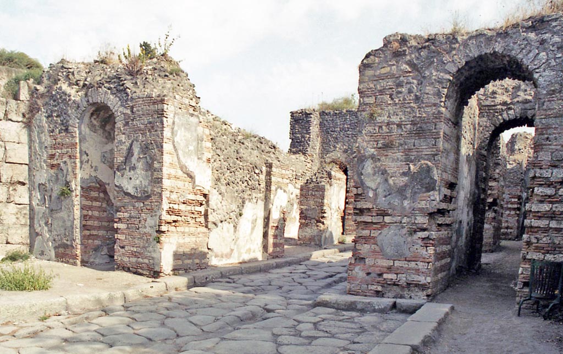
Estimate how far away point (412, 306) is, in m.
5.816
